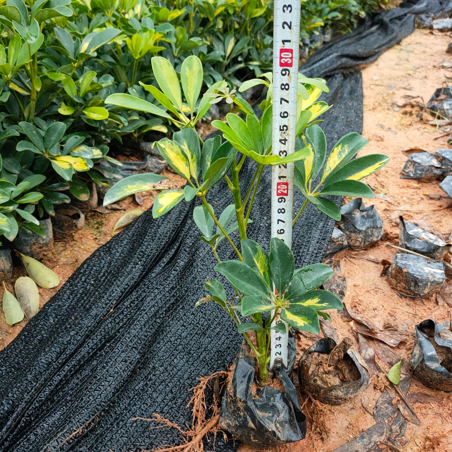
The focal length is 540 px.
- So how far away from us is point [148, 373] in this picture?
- 68.2 cm
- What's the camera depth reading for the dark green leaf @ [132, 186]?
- 45.9 cm
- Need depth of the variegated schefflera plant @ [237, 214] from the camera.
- 52.3 cm
